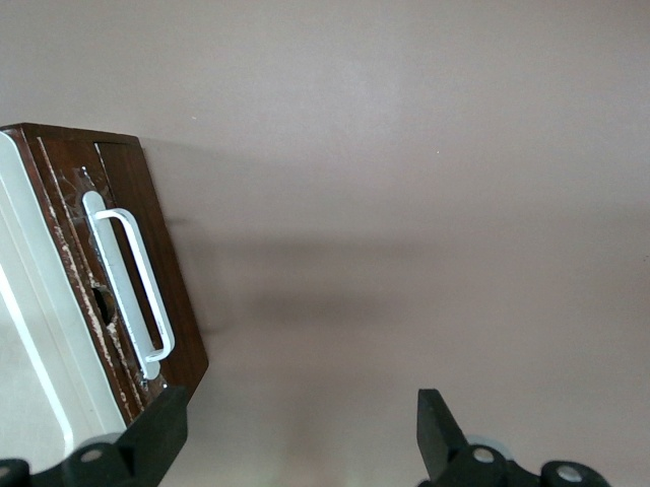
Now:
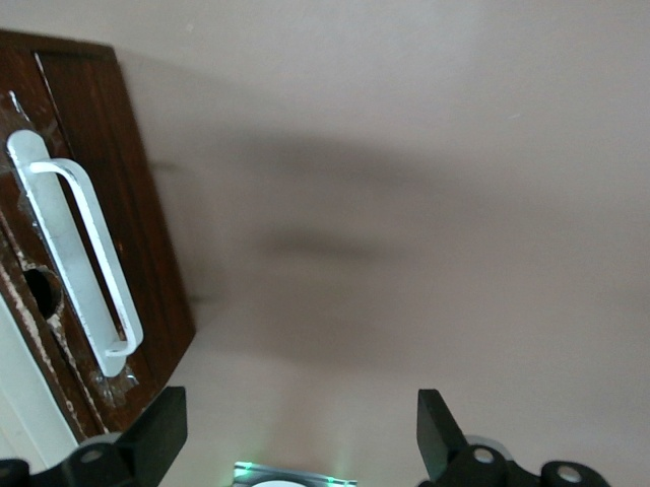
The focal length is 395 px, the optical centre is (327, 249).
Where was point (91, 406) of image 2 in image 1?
[138, 400]
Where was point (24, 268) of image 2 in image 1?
[93, 285]
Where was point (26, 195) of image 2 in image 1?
[93, 234]
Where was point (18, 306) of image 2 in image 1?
[90, 313]
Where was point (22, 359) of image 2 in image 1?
[92, 354]
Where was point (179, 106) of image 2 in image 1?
[188, 173]
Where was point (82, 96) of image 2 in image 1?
[122, 170]
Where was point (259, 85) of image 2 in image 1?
[247, 152]
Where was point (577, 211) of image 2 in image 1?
[500, 216]
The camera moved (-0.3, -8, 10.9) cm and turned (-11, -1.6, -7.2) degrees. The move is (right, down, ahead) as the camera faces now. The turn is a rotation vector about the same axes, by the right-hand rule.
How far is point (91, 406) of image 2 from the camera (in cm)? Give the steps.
Match in image 1: (138, 400)
Lens distortion: small
Corrected for the turn = (138, 400) rotated by (11, 1.6, 7.2) degrees = (148, 295)
Shift in y = 295 − 406 = -111 px
Pixels from centre = 295 − 249 = 46 px
Depth = (focal length × move down − pixels from centre × move ahead) / shift = (395 × (-8) − 46 × 10.9) / (-111) = (-3160 − 501.4) / (-111) = -3661.4 / (-111) = 33.0 cm
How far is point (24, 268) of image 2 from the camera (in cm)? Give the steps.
Match in image 1: (93, 285)
Lens distortion: small
Corrected for the turn = (93, 285) rotated by (11, 1.6, 7.2) degrees = (108, 180)
Shift in y = 180 − 268 = -88 px
Pixels from centre = 180 − 249 = -69 px
Depth = (focal length × move down − pixels from centre × move ahead) / shift = (395 × (-8) − (-69) × 10.9) / (-88) = (-3160 − (-752.1)) / (-88) = -2407.9 / (-88) = 27.4 cm
